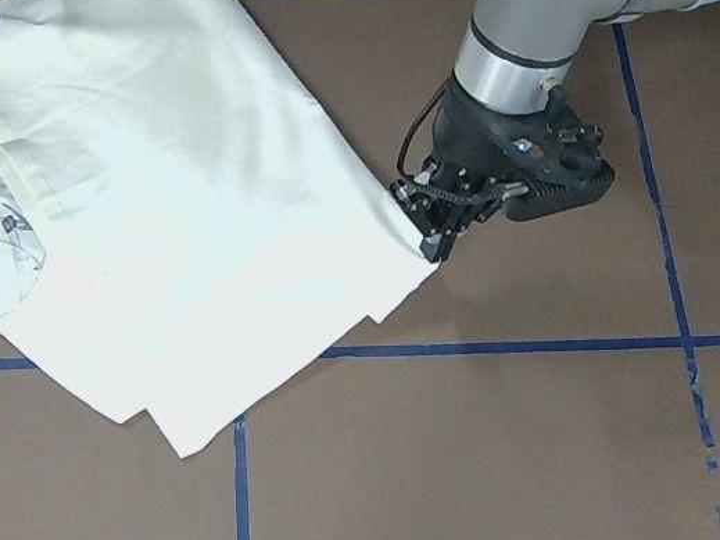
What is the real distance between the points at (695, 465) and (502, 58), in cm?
40.9
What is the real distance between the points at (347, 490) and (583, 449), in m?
0.205
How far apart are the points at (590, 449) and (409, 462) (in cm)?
15.5
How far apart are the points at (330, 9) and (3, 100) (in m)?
0.342
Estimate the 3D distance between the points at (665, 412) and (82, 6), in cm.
67.0
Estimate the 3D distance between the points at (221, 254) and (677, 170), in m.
0.449
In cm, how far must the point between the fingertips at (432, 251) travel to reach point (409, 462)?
17.9
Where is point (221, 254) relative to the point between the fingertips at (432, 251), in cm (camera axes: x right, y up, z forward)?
-18.5, -0.3, 3.9
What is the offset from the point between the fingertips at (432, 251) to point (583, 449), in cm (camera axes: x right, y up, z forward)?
12.7, -16.7, -1.1
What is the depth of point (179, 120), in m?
0.920
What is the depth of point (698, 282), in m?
0.882
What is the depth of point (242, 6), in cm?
97.1
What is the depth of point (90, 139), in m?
0.911
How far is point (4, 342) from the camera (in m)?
0.824
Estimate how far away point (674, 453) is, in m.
0.816
